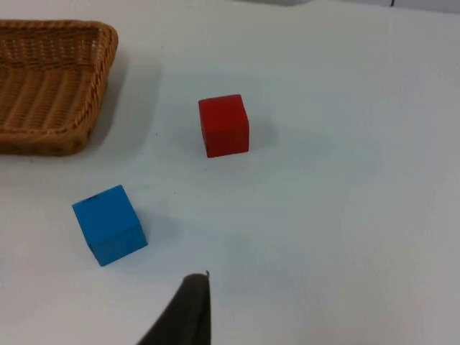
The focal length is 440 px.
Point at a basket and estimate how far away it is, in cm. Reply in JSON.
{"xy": [56, 61], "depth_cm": 58.0}
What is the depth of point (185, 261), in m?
0.43
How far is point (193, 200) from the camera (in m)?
0.47
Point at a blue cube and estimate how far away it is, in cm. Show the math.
Pixel: (108, 218)
Edges: (96, 195), (124, 256)
Size in the image = √((124 - 96)² + (256 - 195)²) = 67 px
True size ≈ 6.6 cm
Distance = focal length × true size / size in the image = 440 × 6.6 / 67 = 43.3 cm
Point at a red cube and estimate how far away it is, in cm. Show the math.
Pixel: (223, 114)
Edges: (220, 97), (229, 154)
Size in the image = √((229 - 220)² + (154 - 97)²) = 58 px
True size ≈ 6.5 cm
Distance = focal length × true size / size in the image = 440 × 6.5 / 58 = 49.3 cm
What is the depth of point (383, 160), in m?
0.50
